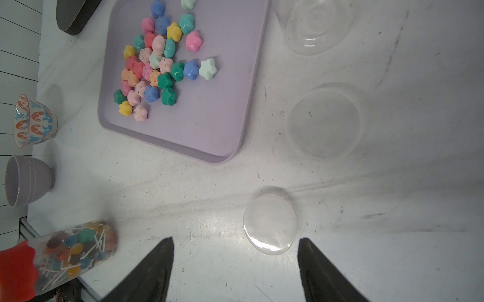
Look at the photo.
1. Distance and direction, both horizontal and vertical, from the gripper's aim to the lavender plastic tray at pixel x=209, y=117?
Left 3.6 cm, up 2.5 cm
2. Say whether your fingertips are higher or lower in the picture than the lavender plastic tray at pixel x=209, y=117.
Lower
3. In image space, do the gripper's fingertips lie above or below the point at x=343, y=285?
Above
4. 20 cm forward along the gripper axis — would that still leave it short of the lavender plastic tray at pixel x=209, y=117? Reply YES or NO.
NO
